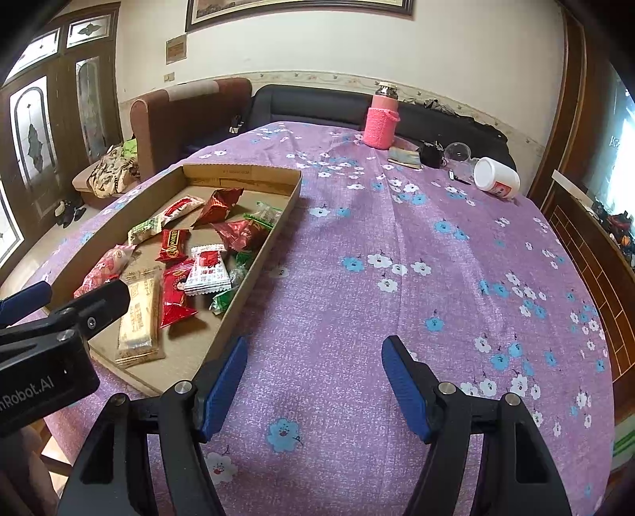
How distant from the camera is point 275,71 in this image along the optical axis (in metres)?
1.376

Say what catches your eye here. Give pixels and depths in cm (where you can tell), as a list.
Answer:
- pink sleeved bottle (380, 123): 51.3 cm
- shallow cardboard tray (258, 262): 19.9 cm
- white-and-red packet (208, 270): 18.9 cm
- clear-wrapped biscuit bar (137, 318)

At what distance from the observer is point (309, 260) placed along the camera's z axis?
248 millimetres

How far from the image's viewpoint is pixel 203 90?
1.085 meters

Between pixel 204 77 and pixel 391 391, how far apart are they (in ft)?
8.216

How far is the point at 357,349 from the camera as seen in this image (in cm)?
18.3

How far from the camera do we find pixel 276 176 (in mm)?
321

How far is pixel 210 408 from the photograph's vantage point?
67 millimetres

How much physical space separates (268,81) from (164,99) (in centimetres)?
91.6

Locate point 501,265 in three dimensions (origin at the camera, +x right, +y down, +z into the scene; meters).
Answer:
(0.271, -0.013, 0.276)

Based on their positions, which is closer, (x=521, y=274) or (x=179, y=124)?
(x=521, y=274)

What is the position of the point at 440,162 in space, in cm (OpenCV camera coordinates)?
(32.9, -28.7, 52.2)

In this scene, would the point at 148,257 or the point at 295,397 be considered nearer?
the point at 295,397

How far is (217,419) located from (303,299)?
0.489ft

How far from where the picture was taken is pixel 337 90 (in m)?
1.295

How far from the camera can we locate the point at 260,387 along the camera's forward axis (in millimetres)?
155

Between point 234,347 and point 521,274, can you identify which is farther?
point 521,274

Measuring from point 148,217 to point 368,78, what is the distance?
1705mm
